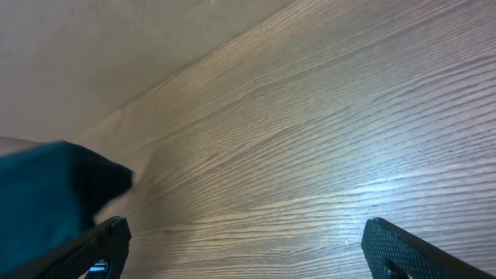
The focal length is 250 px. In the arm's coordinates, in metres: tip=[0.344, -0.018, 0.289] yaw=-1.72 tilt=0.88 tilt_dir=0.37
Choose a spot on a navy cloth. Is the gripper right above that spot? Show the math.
Navy cloth: pixel (60, 181)
Where the gripper would land: (359, 221)
Error right in the picture: about -0.340 m
Error up in the picture: about 0.048 m
Picture right, in the arm's axes = (cos(yaw), sin(yaw)) = (cos(-1.72), sin(-1.72)) = (-0.149, -0.989)
Picture up, in the arm's axes = (-sin(yaw), cos(yaw)) = (0.989, -0.149)
Move = error right * picture right + error up * picture up = -0.340 * (-0.149, -0.989) + 0.048 * (0.989, -0.149) = (0.098, 0.329) m
Target = tip + move = (0.344, -0.018) + (0.098, 0.329) = (0.442, 0.311) m
Distance to move = sqrt(0.098^2 + 0.329^2) = 0.343 m
Lined up (within 0.02 m)? 0.343 >= 0.02, so no
